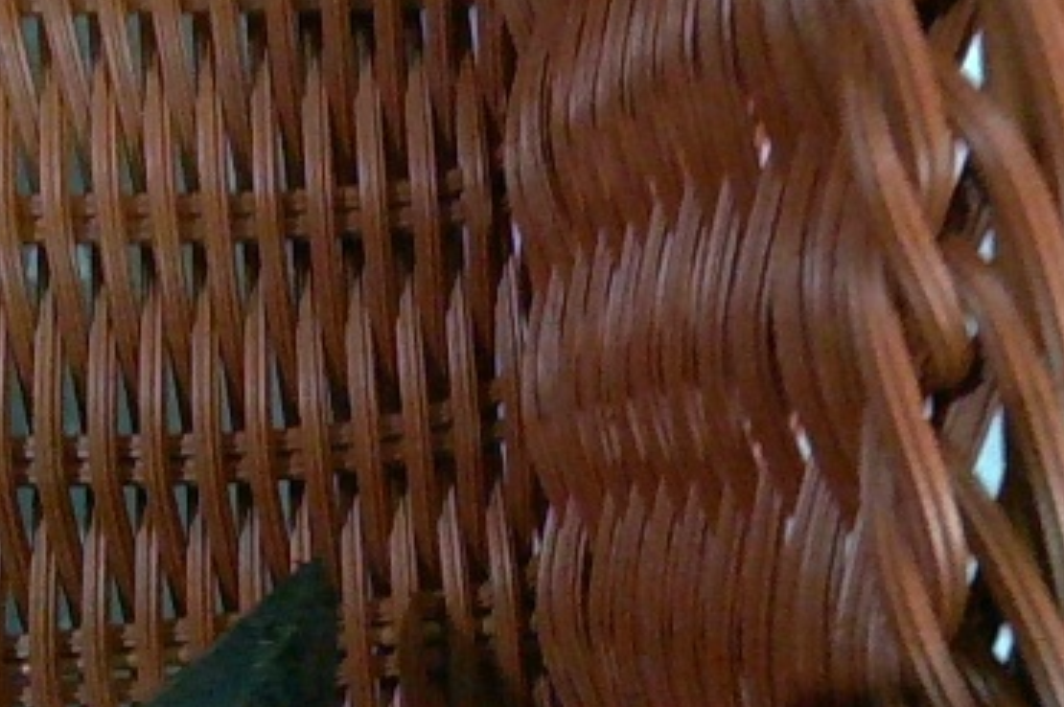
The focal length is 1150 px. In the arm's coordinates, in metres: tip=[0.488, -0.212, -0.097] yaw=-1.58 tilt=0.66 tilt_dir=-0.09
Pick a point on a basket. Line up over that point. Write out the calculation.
Basket: at (447, 119)
Where the gripper would land: (700, 604)
Error right in the image ~ -0.025 m
Error up in the image ~ 0.052 m
Image right, in the arm's axes = (cos(yaw), sin(yaw)) = (cos(-1.58), sin(-1.58)) = (-0.009, -1.000)
Image up, in the arm's axes = (-sin(yaw), cos(yaw)) = (1.000, -0.009)
Move = error right * image right + error up * image up = -0.025 * (-0.009, -1.000) + 0.052 * (1.000, -0.009) = (0.052, 0.025) m
Target = tip + move = (0.488, -0.212) + (0.052, 0.025) = (0.540, -0.187) m
Length of the move = sqrt(0.052**2 + 0.025**2) = 0.058 m
Lined up to begin with (within 0.02 m)? 0.058 >= 0.02, so no
